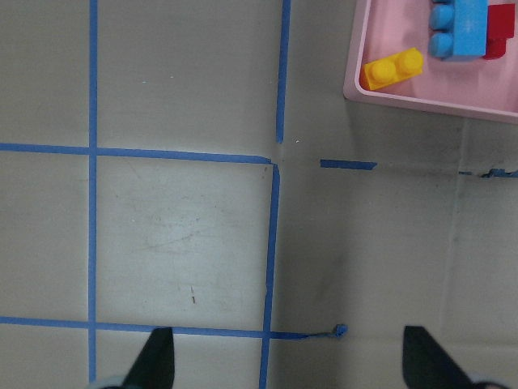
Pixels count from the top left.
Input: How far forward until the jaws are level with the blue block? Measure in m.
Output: Around 0.303 m.
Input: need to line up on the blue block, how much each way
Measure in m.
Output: Right: 0.215 m, then up: 0.228 m.
